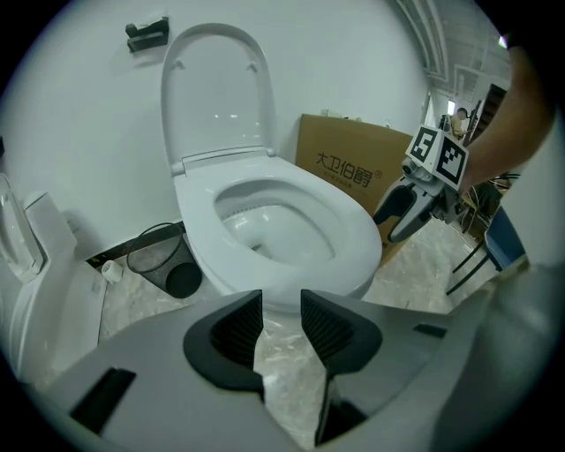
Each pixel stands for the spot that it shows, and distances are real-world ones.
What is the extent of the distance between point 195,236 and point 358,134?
0.70 meters

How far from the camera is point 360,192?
573 millimetres

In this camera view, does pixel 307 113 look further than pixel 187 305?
Yes

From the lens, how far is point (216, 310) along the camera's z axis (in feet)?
0.20

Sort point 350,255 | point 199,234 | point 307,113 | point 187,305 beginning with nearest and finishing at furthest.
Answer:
point 350,255, point 199,234, point 187,305, point 307,113

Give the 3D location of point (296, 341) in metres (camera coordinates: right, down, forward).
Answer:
(0.056, 0.449, 0.430)

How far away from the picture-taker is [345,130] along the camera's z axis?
1.695 ft

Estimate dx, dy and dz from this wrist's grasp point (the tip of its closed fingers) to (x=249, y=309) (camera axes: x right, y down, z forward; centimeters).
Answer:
(-2.9, 0.0, -3.3)

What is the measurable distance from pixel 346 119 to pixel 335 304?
74.6 centimetres

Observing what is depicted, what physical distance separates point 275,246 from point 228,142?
422 millimetres

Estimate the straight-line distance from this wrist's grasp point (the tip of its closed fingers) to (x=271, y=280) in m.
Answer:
0.03

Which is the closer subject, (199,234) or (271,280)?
(271,280)

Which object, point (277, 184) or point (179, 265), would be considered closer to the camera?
point (277, 184)

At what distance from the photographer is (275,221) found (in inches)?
19.05

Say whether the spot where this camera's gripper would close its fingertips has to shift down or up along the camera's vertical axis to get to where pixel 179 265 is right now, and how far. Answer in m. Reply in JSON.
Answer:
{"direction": "down", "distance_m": 0.148}

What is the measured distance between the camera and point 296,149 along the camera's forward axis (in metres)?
0.86

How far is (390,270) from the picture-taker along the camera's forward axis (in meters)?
0.66

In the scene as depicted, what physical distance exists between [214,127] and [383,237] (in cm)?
83.4

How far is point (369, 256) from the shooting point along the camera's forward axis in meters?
0.15

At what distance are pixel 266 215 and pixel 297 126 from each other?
2.249 feet

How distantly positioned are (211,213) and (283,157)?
79.0 cm

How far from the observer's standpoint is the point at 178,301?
0.48 metres

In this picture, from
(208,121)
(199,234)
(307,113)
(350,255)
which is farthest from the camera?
(307,113)

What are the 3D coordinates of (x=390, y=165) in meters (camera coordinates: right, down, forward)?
(0.429, -0.244, 0.413)

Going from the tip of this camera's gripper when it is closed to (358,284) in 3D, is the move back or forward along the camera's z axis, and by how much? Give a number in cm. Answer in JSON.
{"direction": "forward", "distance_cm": 2.2}

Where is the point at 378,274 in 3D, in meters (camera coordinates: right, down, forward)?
(0.545, 0.271, 0.636)

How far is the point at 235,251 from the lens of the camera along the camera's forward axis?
148 millimetres
